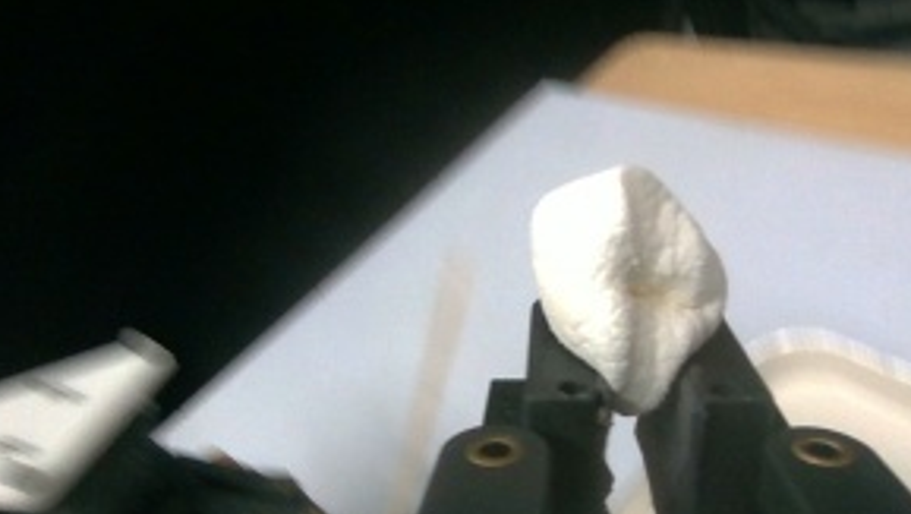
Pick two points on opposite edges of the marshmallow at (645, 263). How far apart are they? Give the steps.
Real size ~ 2.4 cm
Edge pixels: (557, 336), (695, 222)
Size in pixels = sqrt((695 - 557)**2 + (336 - 222)**2) = 179 px
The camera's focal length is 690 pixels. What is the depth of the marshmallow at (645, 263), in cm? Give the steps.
Depth = focal length * real size / size in pixels = 690 * 2.4 / 179 = 9.3 cm
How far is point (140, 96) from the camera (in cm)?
90.5
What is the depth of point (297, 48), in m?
1.011
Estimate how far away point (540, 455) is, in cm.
6.9
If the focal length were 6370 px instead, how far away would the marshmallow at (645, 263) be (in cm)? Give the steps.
Depth = focal length * real size / size in pixels = 6370 * 2.4 / 179 = 85.4 cm
